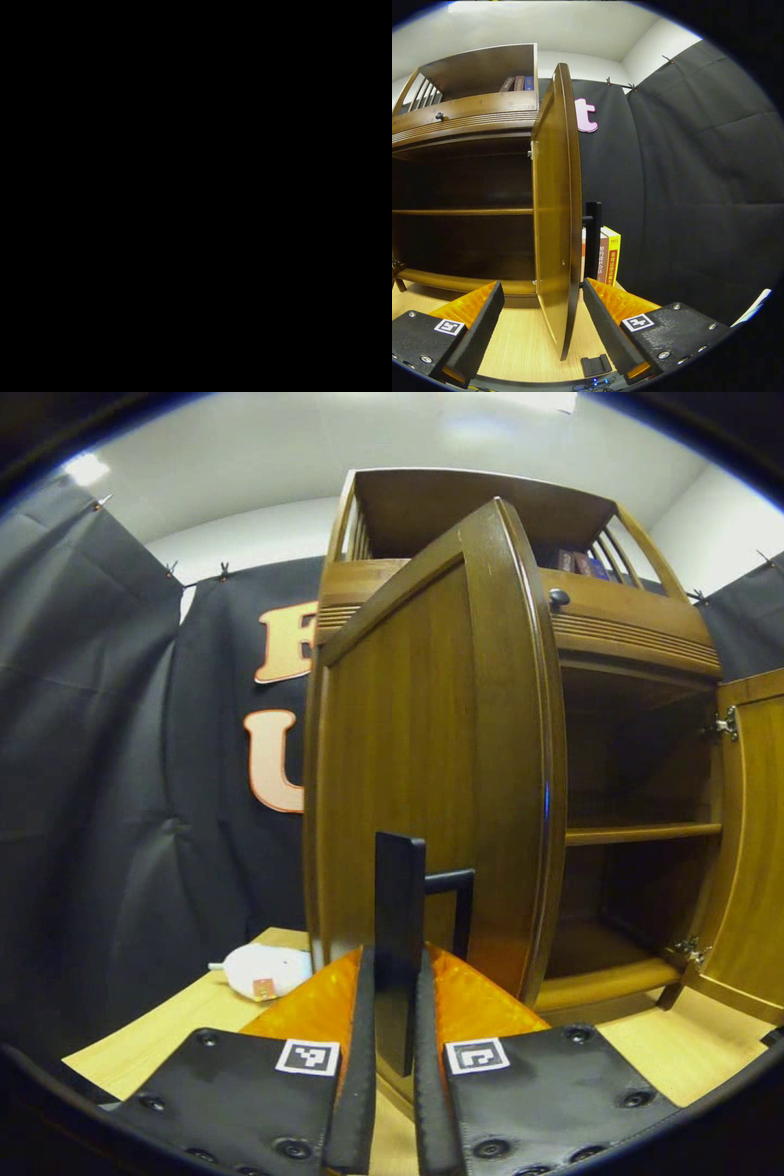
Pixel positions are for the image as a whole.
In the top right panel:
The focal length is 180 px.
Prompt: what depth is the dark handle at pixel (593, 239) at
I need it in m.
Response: Somewhere near 0.195 m.

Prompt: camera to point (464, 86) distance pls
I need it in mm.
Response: About 615 mm from the camera.

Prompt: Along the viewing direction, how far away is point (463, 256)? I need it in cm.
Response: Somewhere near 61.5 cm.

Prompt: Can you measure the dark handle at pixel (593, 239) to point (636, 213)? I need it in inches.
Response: They're about 37.8 in apart.

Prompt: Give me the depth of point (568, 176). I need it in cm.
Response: Close to 15.3 cm.

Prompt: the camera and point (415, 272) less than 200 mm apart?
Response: No.

